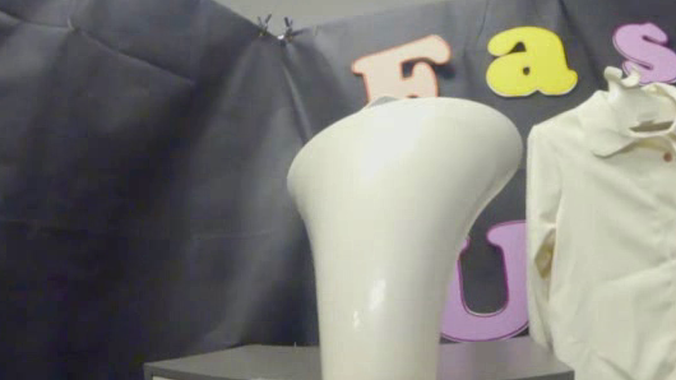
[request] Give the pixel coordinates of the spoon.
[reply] can't see any spoon
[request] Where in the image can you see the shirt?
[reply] (657, 265)
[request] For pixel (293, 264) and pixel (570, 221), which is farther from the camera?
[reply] pixel (293, 264)
